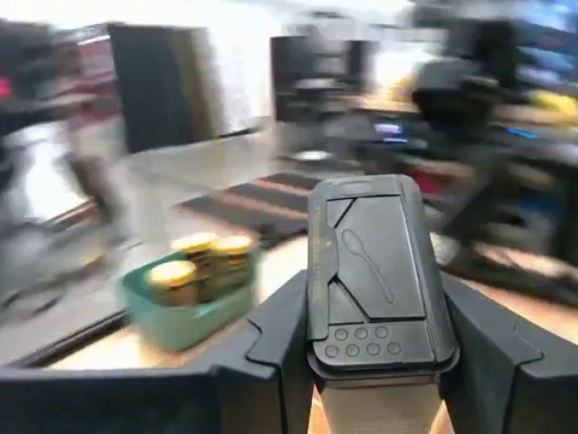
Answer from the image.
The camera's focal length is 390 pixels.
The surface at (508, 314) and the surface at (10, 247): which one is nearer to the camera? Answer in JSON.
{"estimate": "surface at (508, 314)"}

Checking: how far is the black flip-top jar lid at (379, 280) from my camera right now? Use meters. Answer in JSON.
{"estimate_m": 0.08}

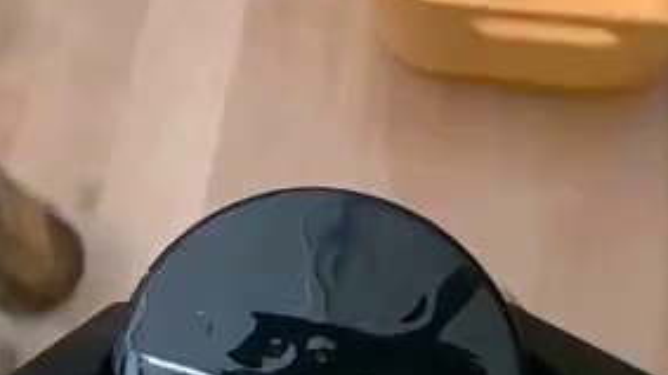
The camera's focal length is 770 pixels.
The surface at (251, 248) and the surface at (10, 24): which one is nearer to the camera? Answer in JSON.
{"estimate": "surface at (251, 248)"}

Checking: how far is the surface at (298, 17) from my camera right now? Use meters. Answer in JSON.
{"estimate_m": 0.36}

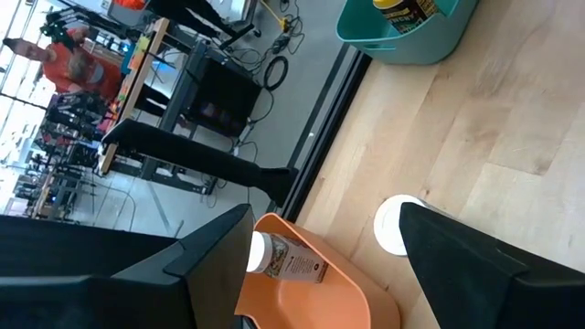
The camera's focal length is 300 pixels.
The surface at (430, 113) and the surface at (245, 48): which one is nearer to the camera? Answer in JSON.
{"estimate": "surface at (430, 113)"}

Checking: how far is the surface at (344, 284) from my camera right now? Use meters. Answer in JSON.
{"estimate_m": 0.36}

